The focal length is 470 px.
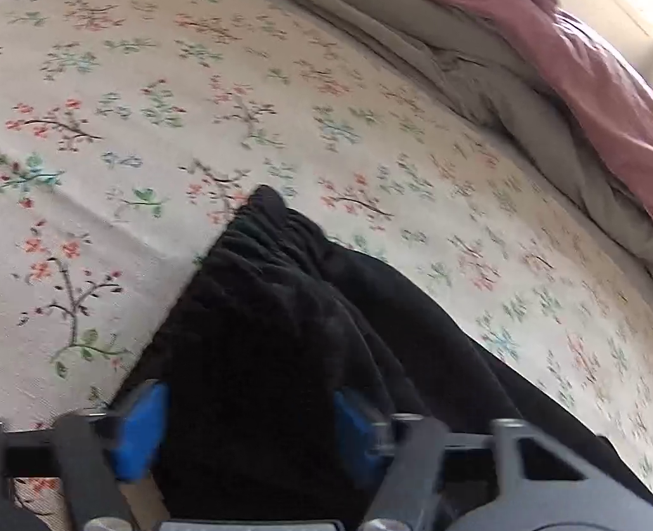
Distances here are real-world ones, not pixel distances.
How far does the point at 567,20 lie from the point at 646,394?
1.646 feet

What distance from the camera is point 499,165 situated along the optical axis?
1.656 ft

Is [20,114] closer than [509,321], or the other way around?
[20,114]

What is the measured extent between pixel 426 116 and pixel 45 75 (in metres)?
0.364

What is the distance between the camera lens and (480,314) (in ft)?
1.096

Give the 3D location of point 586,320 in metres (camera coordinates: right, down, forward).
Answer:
(0.264, 0.051, 0.421)

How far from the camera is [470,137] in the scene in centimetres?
50.6

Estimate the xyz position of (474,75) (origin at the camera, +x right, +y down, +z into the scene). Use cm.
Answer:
(19.0, -23.3, 53.5)

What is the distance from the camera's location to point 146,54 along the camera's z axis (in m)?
0.313

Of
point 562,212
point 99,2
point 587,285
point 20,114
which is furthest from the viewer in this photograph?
point 562,212

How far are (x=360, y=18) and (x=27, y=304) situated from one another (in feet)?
1.613

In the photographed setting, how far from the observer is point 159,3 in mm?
363

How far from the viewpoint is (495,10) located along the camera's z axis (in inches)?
18.98

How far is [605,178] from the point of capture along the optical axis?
56.6cm

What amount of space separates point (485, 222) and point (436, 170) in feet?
0.211

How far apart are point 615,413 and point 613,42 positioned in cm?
217.7

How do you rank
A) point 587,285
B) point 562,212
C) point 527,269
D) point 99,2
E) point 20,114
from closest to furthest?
point 20,114 → point 99,2 → point 527,269 → point 587,285 → point 562,212

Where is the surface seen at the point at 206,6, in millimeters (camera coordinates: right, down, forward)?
(-106, -251, 395)

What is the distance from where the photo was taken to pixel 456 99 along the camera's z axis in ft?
1.769

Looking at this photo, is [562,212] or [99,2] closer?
[99,2]

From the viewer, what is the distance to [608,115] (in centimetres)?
52.3

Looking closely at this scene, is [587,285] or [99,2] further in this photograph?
[587,285]

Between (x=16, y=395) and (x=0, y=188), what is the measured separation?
112 mm
